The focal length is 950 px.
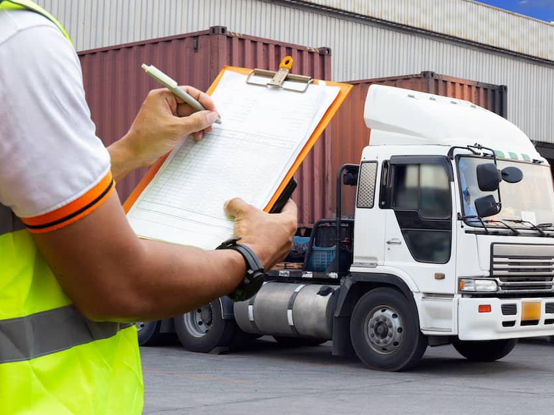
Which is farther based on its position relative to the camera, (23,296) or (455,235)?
(455,235)

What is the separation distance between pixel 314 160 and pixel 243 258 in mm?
10392

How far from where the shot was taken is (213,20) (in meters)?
19.3

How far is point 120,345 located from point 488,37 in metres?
25.8

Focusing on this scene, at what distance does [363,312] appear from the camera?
10380 millimetres

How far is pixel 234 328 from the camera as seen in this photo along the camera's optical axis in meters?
11.7

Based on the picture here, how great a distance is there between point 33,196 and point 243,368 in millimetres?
9437

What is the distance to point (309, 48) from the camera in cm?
1253

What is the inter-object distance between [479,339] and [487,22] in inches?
724

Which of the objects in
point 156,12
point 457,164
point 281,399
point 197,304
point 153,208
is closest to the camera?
point 197,304

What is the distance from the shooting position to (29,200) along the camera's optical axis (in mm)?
1278

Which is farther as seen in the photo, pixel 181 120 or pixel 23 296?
pixel 181 120

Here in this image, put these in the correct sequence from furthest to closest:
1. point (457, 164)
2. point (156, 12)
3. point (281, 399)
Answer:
point (156, 12) > point (457, 164) > point (281, 399)

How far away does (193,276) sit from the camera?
1.53 metres

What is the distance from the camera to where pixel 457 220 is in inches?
382

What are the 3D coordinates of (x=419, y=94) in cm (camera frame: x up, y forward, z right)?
(124, 1039, 156)

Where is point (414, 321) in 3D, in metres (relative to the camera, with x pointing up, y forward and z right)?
(-1.19, 9.91, 1.44)

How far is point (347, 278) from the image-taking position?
34.3 ft

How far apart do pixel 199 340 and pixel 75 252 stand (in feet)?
35.0

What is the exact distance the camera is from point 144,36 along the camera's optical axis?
60.0 ft

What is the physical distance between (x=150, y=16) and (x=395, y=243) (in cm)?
1002

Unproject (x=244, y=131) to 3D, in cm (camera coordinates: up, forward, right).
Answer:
(17, 214, -7)

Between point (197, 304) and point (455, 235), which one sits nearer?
point (197, 304)
